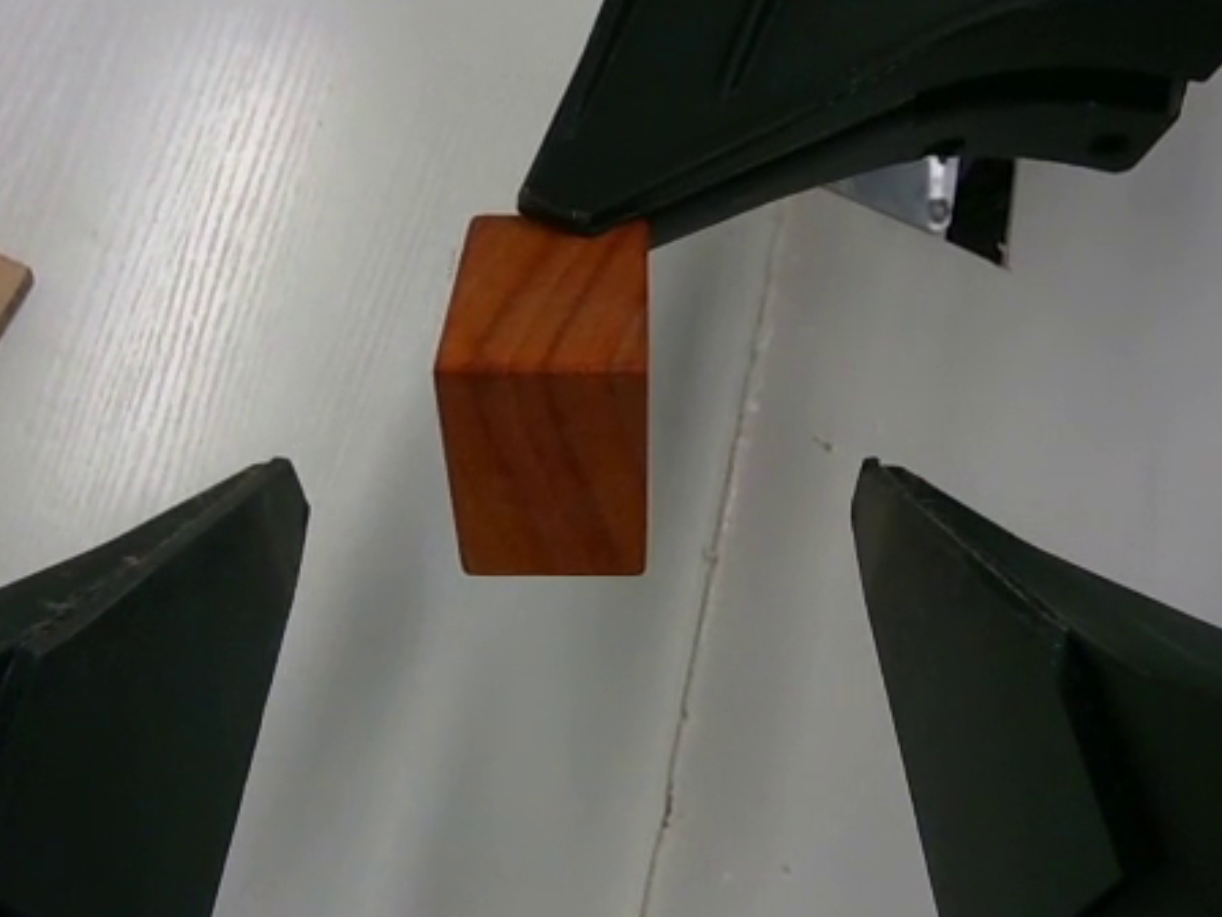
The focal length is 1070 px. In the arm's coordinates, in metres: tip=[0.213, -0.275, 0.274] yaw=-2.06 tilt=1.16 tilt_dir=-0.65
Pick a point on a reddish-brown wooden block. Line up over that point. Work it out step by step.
Reddish-brown wooden block: at (541, 364)
Spot straight below the gripper: (560, 497)
Offset right in the picture ≈ -0.006 m
Offset up in the picture ≈ 0.016 m
Picture right, in the arm's axes = (cos(yaw), sin(yaw)) = (cos(-2.06), sin(-2.06)) = (-0.470, -0.883)
Picture up, in the arm's axes = (-sin(yaw), cos(yaw)) = (0.883, -0.470)
Move = offset right × picture right + offset up × picture up = -0.006 × (-0.470, -0.883) + 0.016 × (0.883, -0.470) = (0.017, -0.002) m
New position = tip + move = (0.213, -0.275) + (0.017, -0.002) = (0.230, -0.277) m
Distance to move = √(0.017² + (-0.002)²) = 0.017 m
Lined up before the move (within 0.02 m)? 0.017 < 0.02, so yes
